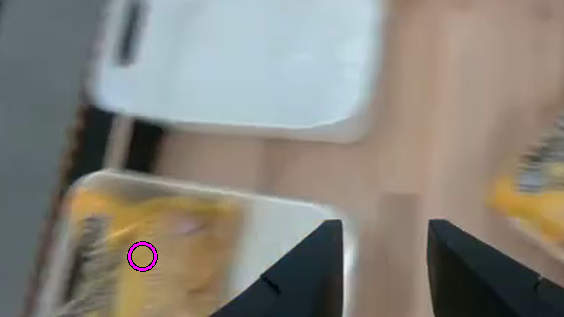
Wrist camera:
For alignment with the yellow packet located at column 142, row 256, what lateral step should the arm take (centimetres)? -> 13.9 cm left
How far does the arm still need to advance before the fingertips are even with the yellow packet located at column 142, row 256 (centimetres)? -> 16.5 cm
